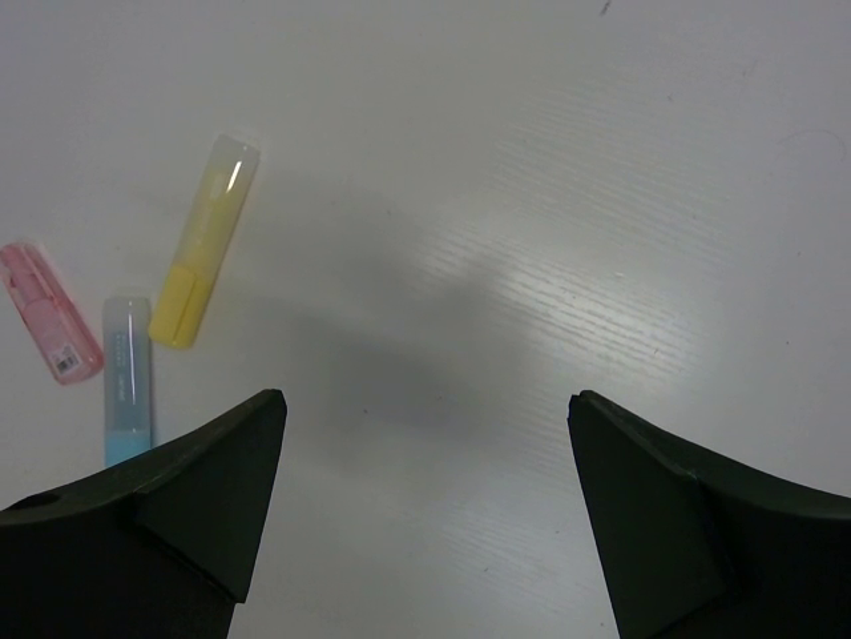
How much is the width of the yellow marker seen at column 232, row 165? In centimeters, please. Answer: 2.3
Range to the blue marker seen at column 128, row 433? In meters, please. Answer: 0.283
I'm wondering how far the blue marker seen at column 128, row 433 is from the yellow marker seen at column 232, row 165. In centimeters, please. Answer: 15.5
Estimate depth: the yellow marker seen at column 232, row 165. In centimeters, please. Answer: 27.6
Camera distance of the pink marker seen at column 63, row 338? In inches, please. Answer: 11.2
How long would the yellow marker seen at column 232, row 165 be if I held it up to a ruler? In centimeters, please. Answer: 11.4
